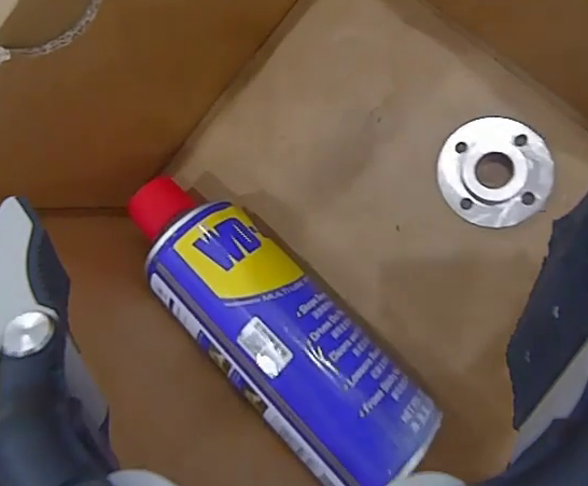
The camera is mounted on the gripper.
How far does the surface at (473,281) lie from the point of view of this shot (inches)?
Estimated at 10.5 inches.
Range to the surface at (112,282) (inches)?
The surface at (112,282) sits about 10.4 inches away.
Need depth of the surface at (445,377) from the camera. (in inches)
Somewhere near 10.8 inches.
